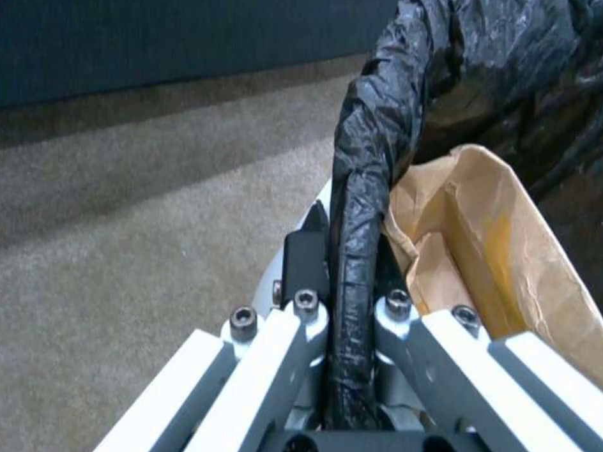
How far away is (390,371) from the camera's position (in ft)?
0.293

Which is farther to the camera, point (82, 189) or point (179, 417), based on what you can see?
point (82, 189)

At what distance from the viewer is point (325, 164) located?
67.1 cm

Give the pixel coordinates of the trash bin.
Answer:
(460,253)

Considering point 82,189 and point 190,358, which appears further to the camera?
point 82,189

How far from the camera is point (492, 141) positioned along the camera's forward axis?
17.1 centimetres

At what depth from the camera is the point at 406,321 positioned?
9.0 centimetres

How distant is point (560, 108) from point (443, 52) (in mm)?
78

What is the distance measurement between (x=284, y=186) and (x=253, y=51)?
21.6cm

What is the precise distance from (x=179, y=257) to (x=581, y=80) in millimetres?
474

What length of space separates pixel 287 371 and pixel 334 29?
50.4 centimetres

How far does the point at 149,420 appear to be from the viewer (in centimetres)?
6.5

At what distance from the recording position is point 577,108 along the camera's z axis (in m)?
0.166

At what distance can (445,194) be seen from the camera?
167mm

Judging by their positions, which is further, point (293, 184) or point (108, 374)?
point (293, 184)

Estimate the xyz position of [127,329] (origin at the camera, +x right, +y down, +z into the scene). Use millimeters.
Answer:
(-234, 105, 424)

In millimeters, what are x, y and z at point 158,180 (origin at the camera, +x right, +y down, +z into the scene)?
(-238, -58, 526)

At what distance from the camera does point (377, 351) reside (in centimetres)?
9.1
